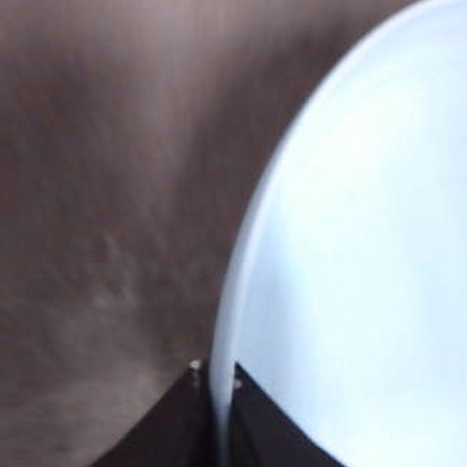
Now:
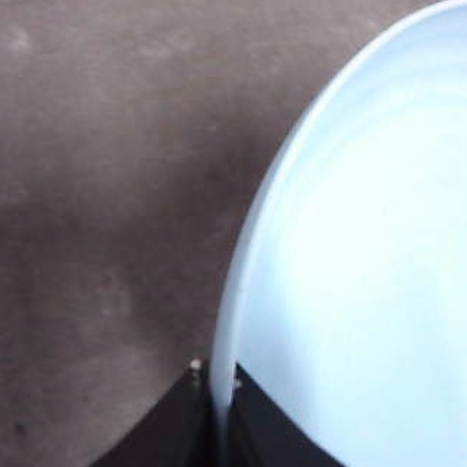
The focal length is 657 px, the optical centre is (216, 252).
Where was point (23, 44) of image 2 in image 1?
out of view
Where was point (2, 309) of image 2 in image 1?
out of view
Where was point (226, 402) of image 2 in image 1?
on the gripper
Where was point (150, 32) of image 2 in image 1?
out of view
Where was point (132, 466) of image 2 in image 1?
on the gripper
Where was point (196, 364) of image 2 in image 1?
on the gripper
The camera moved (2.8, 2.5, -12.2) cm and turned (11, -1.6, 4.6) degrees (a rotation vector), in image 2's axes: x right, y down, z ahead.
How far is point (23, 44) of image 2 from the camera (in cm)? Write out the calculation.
Match in image 1: out of view, so can't triangulate
Depth ≈ 35.3 cm
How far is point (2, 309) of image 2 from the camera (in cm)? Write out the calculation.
Match in image 1: out of view, so can't triangulate
Depth ≈ 29.9 cm
